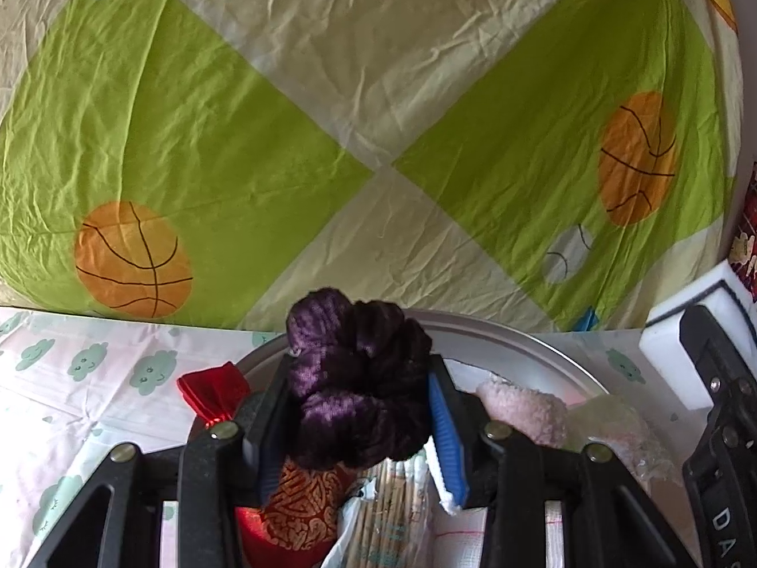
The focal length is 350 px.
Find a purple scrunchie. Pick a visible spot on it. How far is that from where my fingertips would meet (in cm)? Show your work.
Where the fingertips would meet: at (360, 366), depth ~ 13.1 cm
Purple scrunchie: at (359, 368), depth ~ 10.3 cm
Forward = object depth - fingertip depth = 10.3 - 13.1 = -2.8 cm
Right of the fingertips ~ 0.0 cm
Down from the fingertips ~ -0.7 cm
Total distance = sqrt(forward**2 + right**2 + down**2) = sqrt((-2.8)**2 + 0.0**2 + (-0.7)**2) = 2.9 cm
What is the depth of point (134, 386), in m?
0.268
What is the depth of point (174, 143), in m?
0.245
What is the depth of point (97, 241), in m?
0.279
